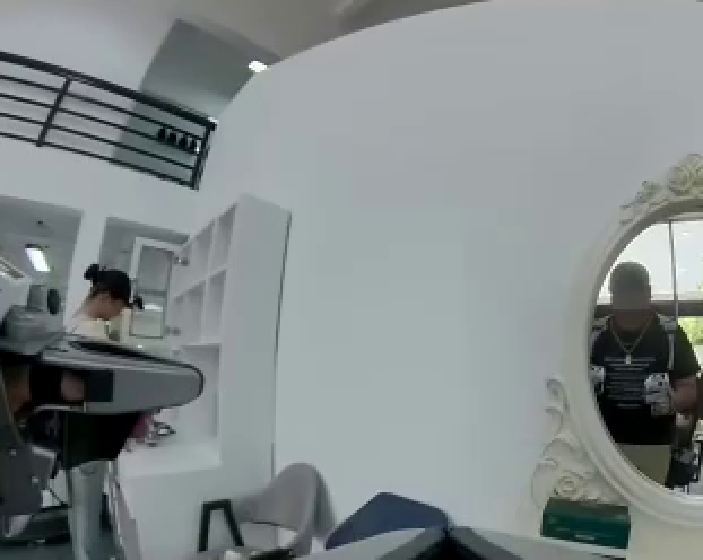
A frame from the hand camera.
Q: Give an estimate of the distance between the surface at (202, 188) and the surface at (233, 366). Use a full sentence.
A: The surface at (202, 188) and the surface at (233, 366) sit about 231.0 cm from each other.
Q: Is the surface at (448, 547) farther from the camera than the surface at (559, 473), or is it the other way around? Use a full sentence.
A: Between the surface at (448, 547) and the surface at (559, 473), the greater distance from the camera belongs to the surface at (559, 473).
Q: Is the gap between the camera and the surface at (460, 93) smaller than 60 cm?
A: No.
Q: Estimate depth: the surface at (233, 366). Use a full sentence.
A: In camera coordinates, the surface at (233, 366) has a depth of 137.4 cm.
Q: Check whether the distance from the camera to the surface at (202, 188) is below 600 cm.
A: Yes.
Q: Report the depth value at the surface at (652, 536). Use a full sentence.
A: The surface at (652, 536) lies at roughly 33.5 cm from the camera.
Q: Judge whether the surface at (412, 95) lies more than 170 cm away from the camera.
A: No.
